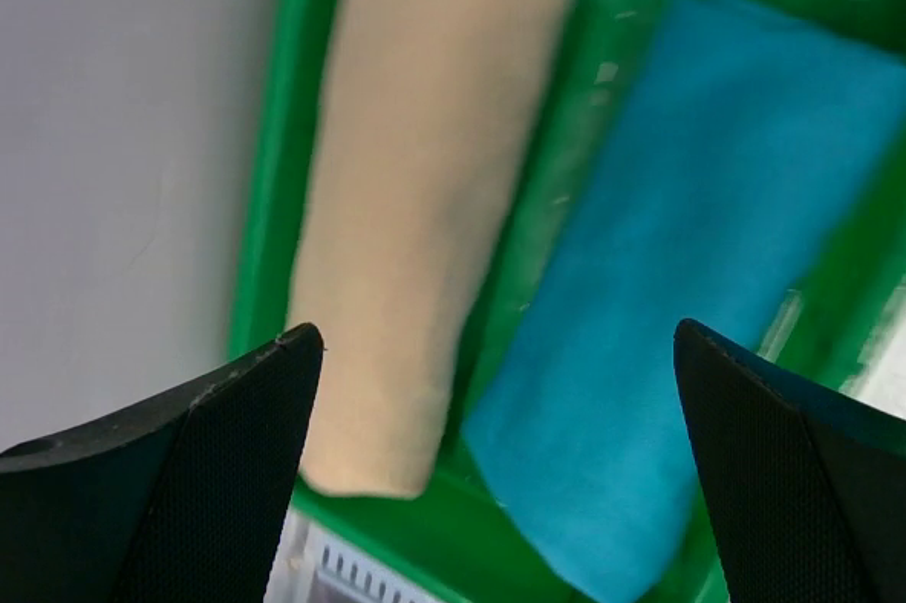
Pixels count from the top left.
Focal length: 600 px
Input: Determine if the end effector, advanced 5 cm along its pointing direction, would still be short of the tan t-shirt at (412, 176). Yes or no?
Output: Yes.
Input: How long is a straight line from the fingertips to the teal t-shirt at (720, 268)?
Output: 9.7 cm.
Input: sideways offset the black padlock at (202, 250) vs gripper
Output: No black padlock visible.
